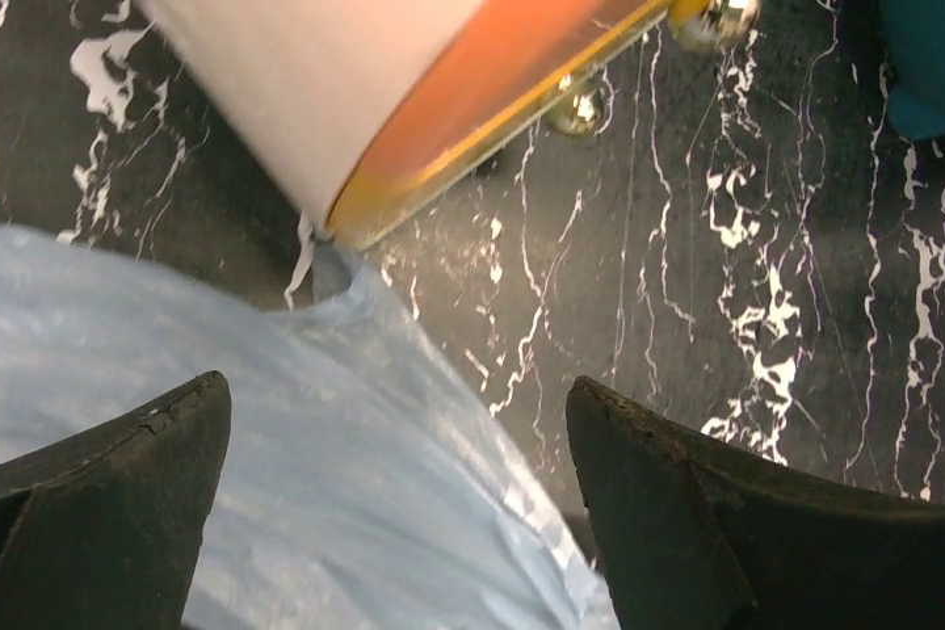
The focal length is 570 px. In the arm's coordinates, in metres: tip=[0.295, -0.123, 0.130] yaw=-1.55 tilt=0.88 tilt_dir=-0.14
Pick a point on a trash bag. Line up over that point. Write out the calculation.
Trash bag: pixel (386, 528)
Where the gripper would land: (362, 362)
Gap right in the picture: about 0.009 m
Gap up in the picture: about -0.065 m
Picture right, in the arm's axes = (cos(yaw), sin(yaw)) = (cos(-1.55), sin(-1.55)) = (0.021, -1.000)
Picture up, in the arm's axes = (-sin(yaw), cos(yaw)) = (1.000, 0.021)
Move = gap right * picture right + gap up * picture up = 0.009 * (0.021, -1.000) + (-0.065) * (1.000, 0.021) = (-0.065, -0.010) m
Target = tip + move = (0.295, -0.123) + (-0.065, -0.010) = (0.230, -0.133) m
Length of the move = sqrt((-0.065)^2 + (-0.010)^2) = 0.066 m
Lined up already (within 0.02 m)? 0.066 >= 0.02, so no
